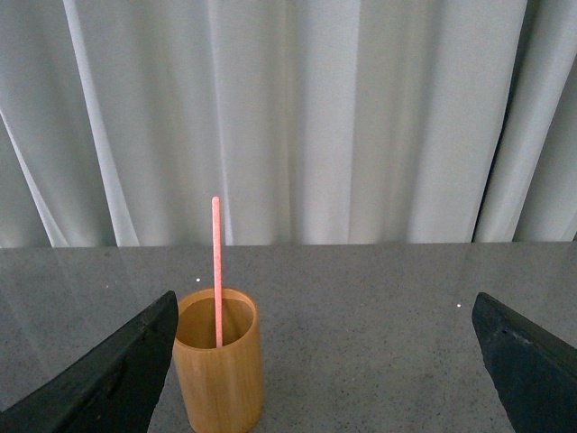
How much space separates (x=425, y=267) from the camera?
0.588 meters

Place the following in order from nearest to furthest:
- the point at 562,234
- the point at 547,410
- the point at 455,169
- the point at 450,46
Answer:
1. the point at 547,410
2. the point at 450,46
3. the point at 455,169
4. the point at 562,234

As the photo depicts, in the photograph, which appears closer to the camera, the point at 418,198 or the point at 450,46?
the point at 450,46

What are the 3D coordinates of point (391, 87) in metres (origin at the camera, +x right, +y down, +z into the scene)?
(0.151, -0.197, 0.525)

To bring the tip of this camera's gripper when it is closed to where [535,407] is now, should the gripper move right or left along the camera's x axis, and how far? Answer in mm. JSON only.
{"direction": "right", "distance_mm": 46}

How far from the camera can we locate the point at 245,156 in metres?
0.566

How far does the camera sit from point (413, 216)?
63.9 cm

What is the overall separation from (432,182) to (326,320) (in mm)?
294

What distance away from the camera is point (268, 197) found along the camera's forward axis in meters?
0.613

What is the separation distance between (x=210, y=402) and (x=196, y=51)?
0.464m

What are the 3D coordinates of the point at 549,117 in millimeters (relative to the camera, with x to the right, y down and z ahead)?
(384, -152, 523)

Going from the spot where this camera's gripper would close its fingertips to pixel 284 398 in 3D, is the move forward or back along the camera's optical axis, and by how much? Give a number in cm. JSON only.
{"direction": "forward", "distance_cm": 28.8}

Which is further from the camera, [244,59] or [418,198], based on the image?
[418,198]

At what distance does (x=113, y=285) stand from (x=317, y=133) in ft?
1.314

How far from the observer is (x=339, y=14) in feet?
1.551

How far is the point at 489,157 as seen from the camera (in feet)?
1.883

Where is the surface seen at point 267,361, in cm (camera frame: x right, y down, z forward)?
(-2.6, 16.9, 43.1)

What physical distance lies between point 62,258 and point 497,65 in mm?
755

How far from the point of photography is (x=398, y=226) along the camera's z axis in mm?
656

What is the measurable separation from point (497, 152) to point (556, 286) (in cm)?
22.8

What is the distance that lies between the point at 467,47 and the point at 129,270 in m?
0.612

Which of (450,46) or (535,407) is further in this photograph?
(450,46)

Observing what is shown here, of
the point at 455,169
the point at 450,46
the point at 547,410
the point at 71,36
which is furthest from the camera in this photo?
the point at 455,169

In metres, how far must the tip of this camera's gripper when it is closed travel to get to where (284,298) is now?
0.440

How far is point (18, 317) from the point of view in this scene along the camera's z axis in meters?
0.504

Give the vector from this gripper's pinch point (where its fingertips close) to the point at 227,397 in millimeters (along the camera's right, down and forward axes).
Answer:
(-62, 133, 214)

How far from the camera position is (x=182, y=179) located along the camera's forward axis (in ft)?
2.053
